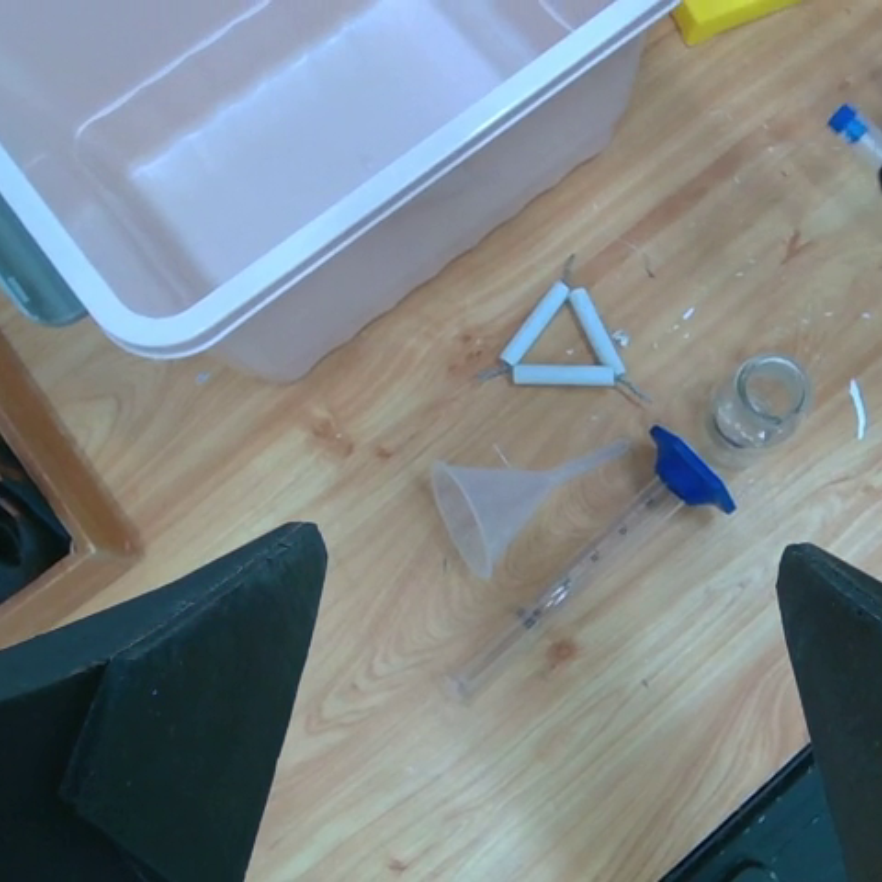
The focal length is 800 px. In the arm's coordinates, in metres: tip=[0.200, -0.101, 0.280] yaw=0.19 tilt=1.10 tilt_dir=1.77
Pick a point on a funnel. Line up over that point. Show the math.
Funnel: pixel (489, 500)
Where the gripper would land: (557, 604)
Offset right in the picture ≈ -0.034 m
Offset up in the picture ≈ 0.048 m
Picture right, in the arm's axes = (cos(yaw), sin(yaw)) = (cos(0.19), sin(0.19)) = (0.982, 0.189)
Picture up, in the arm's axes = (-sin(yaw), cos(yaw)) = (-0.189, 0.982)
Move = offset right * picture right + offset up * picture up = -0.034 * (0.982, 0.189) + 0.048 * (-0.189, 0.982) = (-0.042, 0.041) m
Target = tip + move = (0.200, -0.101) + (-0.042, 0.041) = (0.158, -0.060) m
Distance to move = sqrt((-0.042)^2 + 0.041^2) = 0.059 m
Already lined up (within 0.02 m)? 0.059 >= 0.02, so no
